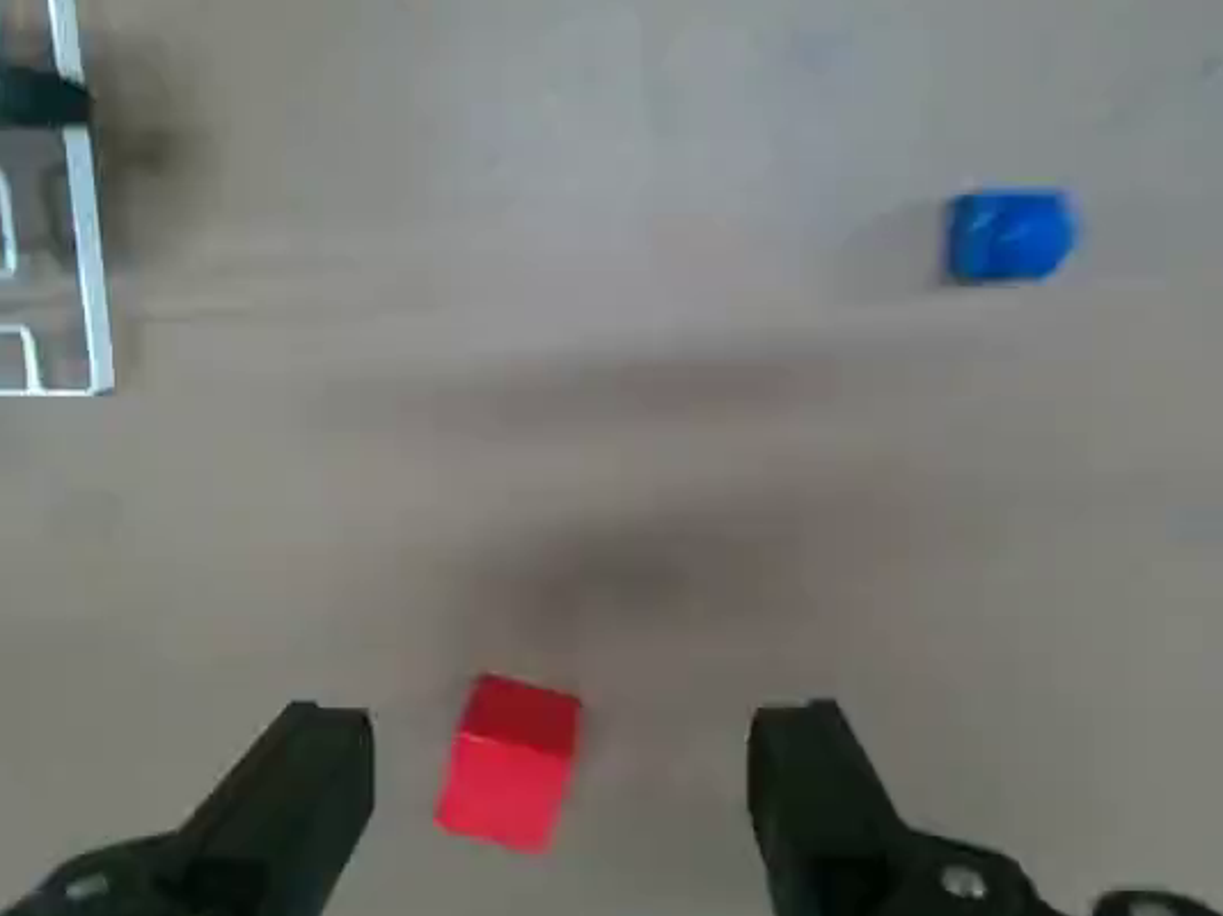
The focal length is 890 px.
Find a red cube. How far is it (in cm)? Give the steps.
Position in the image: (507, 759)
Edges: (490, 841), (531, 684)
Size in the image = √((531 − 490)² + (841 − 684)²) = 162 px
Physical size ≈ 6.6 cm
Distance = focal length × physical size / size in the image = 890 × 6.6 / 162 = 36.3 cm
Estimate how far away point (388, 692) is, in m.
0.404
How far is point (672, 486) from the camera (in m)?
0.378
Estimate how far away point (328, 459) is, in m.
0.380
